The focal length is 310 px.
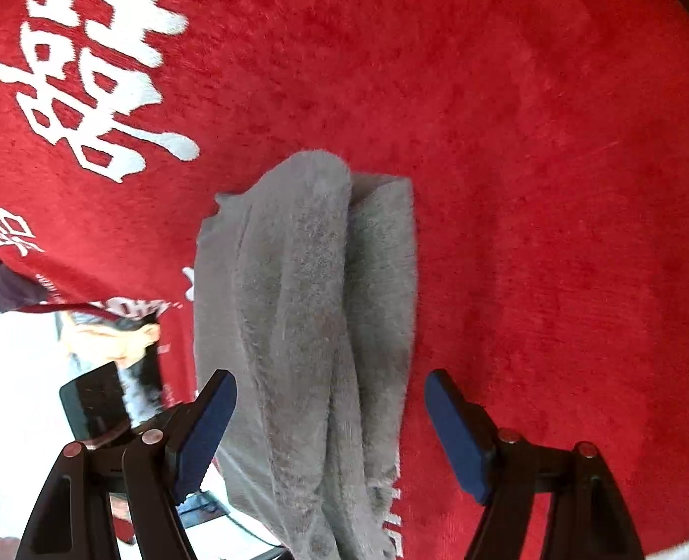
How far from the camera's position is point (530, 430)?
0.105m

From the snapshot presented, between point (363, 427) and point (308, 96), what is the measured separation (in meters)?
0.185

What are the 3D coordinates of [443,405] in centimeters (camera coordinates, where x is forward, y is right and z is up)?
(9.5, 3.5, -4.3)

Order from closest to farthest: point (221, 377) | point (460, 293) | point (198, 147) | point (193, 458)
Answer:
1. point (193, 458)
2. point (221, 377)
3. point (460, 293)
4. point (198, 147)

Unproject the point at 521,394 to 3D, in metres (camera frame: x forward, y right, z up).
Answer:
(0.111, 0.080, -0.050)

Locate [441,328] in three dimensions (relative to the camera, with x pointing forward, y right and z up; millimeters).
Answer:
(141, 47, -23)

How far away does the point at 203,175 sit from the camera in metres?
0.220

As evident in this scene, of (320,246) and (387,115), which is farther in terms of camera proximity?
(387,115)

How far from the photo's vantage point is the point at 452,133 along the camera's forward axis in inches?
5.28

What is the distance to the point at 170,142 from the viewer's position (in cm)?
16.9

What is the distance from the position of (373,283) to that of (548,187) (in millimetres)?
93

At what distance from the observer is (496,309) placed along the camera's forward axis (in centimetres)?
12.3

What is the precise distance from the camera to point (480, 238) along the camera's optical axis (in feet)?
0.420

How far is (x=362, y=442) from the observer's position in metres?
0.127

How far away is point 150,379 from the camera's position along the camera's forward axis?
101.0 centimetres

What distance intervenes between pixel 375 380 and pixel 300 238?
0.072 m

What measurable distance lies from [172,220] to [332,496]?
0.300 meters

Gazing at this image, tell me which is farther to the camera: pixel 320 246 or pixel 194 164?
pixel 194 164

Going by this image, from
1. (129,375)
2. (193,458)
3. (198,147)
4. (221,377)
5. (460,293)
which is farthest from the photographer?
(129,375)

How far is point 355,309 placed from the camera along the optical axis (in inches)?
5.51

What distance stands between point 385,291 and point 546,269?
0.244 feet

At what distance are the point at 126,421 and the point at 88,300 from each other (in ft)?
2.132

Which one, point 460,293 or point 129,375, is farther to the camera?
point 129,375
